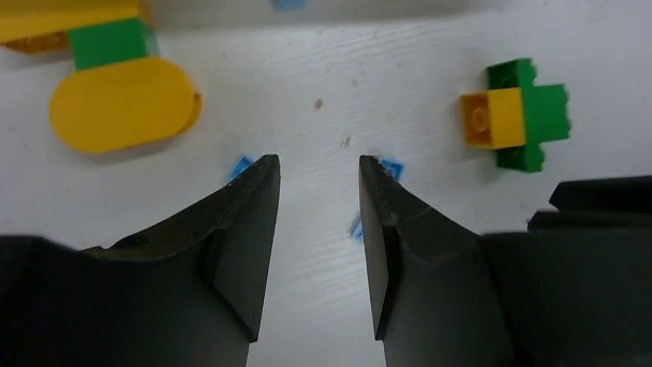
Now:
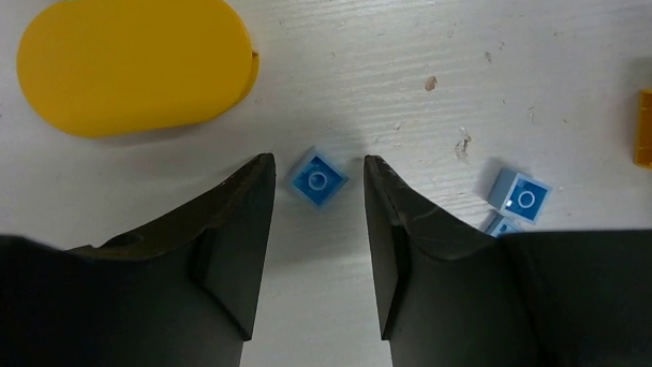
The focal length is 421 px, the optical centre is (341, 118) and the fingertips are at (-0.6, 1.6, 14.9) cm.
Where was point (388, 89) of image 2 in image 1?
[290, 110]
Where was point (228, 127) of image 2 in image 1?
[183, 145]
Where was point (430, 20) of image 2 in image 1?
[313, 63]
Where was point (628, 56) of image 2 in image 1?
[449, 74]
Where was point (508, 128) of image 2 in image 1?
[375, 128]
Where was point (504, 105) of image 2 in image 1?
[370, 114]
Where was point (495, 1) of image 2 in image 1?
[354, 47]
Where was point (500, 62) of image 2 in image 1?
[363, 86]
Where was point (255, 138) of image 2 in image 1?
[202, 152]
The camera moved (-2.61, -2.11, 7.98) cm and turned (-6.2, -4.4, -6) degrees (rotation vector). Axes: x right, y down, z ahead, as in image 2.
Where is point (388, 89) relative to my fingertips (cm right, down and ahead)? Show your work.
Match in image 1: (290, 110)
Lens distortion: small
Without the rotation = (290, 110) rotated by (6.2, 4.4, 6) degrees = (326, 61)
Shift in x = 326 - 388 = -62 px
Pixels from centre = 326 - 341 = -15 px
Depth = (focal length * move right - pixels from centre * move ahead) / shift = (421 * (-2.61) - (-15) * 7.98) / (-62) = (-1098.81 - (-119.7)) / (-62) = -979.11 / (-62) = 15.8 cm
Right of the camera = (x - centre x) * depth / focal length = (388 - 341) * 15.8 / 421 = 1.8 cm
Down from the camera = (y - centre y) * depth / focal length = (89 - 118) * 15.8 / 421 = -1.1 cm
From the fingertips = (right, down, depth) - fingertips = (1.8, -1.1, 15.8) - (-0.6, 1.6, 14.9) = (2.4, -2.7, 0.9) cm
Is that point where the fingertips would close? no
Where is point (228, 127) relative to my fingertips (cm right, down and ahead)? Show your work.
Match in image 1: (183, 145)
Lens distortion: small
Without the rotation = (183, 145) rotated by (6.2, 4.4, 6) degrees = (219, 85)
Shift in y = 85 - 127 = -42 px
Pixels from centre = 85 - 118 = -33 px
Depth = (focal length * move down - pixels from centre * move ahead) / shift = (421 * (-2.11) - (-33) * 7.98) / (-42) = (-888.31 - (-263.34)) / (-42) = -624.97 / (-42) = 14.9 cm
Right of the camera = (x - centre x) * depth / focal length = (228 - 341) * 14.9 / 421 = -4.0 cm
Down from the camera = (y - centre y) * depth / focal length = (127 - 118) * 14.9 / 421 = 0.3 cm
From the fingertips = (right, down, depth) - fingertips = (-4.0, 0.3, 14.9) - (-0.6, 1.6, 14.9) = (-3.4, -1.3, 0.0) cm
Is that point where the fingertips would close? maybe
